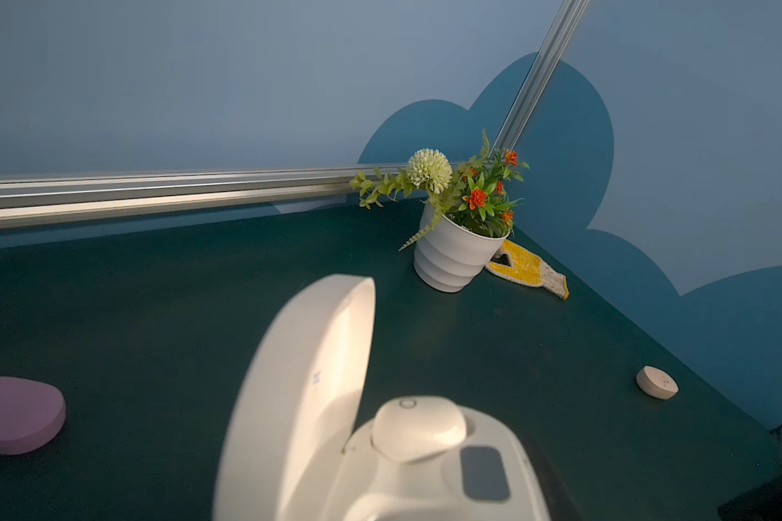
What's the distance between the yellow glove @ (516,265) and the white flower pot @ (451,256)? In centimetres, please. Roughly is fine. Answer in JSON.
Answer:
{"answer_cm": 23}
